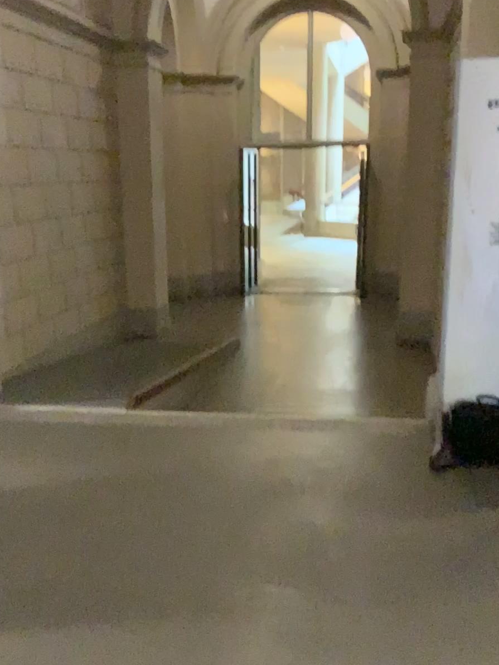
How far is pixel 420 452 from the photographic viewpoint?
4.68m

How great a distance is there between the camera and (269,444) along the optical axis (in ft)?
15.8

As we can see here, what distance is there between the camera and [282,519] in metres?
3.83

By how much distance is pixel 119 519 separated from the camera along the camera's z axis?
384 cm

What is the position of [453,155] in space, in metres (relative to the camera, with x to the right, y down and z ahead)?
(0.98, -0.84, 4.39)

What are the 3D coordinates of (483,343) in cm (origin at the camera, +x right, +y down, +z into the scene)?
(118, 6, 456)

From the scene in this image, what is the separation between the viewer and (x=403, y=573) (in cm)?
329

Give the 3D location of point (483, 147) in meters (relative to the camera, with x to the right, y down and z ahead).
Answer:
(1.11, -0.88, 4.39)

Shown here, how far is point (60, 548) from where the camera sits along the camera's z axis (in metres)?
3.52

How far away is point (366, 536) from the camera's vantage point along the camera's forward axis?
3.64 m

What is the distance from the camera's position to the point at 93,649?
8.99 feet

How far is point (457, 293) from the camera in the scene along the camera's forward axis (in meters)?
4.53

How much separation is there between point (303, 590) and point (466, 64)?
266 centimetres
